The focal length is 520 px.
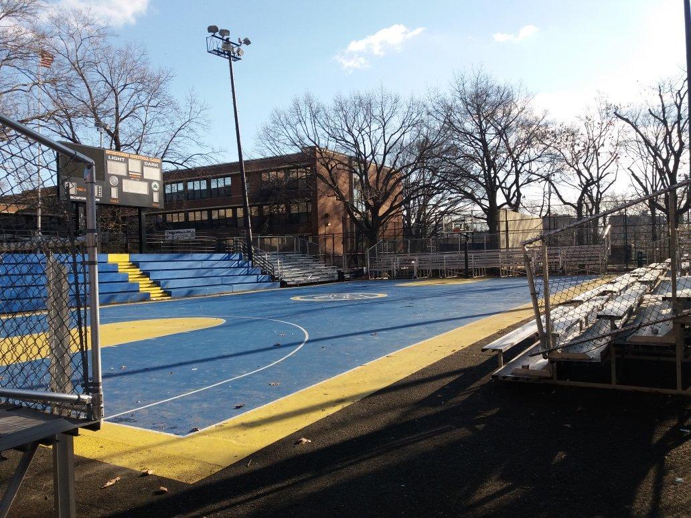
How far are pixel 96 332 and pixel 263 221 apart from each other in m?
46.4

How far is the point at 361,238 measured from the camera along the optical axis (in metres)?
44.6

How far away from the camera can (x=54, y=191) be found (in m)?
5.75

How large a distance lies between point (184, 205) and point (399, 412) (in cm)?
4785

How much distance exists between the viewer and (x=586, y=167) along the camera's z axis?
4350 centimetres

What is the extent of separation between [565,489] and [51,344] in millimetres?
3542

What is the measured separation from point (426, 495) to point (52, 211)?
369 centimetres

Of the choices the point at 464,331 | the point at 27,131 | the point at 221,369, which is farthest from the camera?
the point at 464,331

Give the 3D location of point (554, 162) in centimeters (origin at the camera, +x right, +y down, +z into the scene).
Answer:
(1649, -765, 4128)

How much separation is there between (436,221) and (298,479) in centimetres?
4629

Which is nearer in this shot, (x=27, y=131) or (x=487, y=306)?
(x=27, y=131)

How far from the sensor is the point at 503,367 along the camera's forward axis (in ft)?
20.5

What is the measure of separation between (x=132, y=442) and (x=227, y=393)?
1641 millimetres

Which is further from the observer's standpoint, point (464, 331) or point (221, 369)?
point (464, 331)

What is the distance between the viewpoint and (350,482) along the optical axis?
149 inches

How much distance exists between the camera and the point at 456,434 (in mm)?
4656

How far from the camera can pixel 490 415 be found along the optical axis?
513 cm

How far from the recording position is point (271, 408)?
5.73 meters

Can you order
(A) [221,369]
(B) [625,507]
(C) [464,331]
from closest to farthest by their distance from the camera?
(B) [625,507] → (A) [221,369] → (C) [464,331]

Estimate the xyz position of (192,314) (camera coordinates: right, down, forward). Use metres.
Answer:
(-4.49, 1.64, 15.32)

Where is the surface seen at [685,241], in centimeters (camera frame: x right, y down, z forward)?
(526, -27, 808)

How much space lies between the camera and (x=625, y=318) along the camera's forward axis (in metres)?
6.55

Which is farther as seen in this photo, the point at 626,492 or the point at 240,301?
the point at 240,301
